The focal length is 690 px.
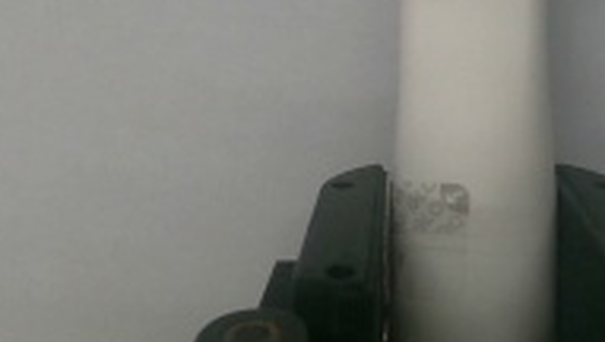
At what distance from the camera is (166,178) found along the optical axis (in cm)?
12.4

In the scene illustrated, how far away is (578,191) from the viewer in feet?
0.253

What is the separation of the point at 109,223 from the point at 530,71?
8.1 cm

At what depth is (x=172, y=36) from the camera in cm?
12.3

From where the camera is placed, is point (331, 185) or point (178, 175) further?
point (178, 175)

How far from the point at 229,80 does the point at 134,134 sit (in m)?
0.020

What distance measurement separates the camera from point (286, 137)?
4.63 inches

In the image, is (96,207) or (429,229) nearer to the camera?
(429,229)

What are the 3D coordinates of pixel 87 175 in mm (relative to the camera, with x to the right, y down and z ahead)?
(-37, 1, 128)

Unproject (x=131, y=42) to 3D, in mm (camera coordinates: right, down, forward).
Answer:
(-29, -22, 125)

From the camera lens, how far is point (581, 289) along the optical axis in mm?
72

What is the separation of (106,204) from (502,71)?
79 millimetres

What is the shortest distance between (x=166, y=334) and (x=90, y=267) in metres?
0.018

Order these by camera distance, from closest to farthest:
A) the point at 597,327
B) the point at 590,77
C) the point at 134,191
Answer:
the point at 597,327 < the point at 590,77 < the point at 134,191

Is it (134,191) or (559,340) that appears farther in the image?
(134,191)

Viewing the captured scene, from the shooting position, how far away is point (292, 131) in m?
0.117

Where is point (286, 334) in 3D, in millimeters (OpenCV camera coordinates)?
(-1, 16, 67)

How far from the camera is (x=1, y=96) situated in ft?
0.434

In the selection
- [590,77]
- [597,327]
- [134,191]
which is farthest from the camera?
[134,191]

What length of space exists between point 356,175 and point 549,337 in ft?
0.102

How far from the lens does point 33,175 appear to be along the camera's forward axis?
131mm

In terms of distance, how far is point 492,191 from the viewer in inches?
2.92
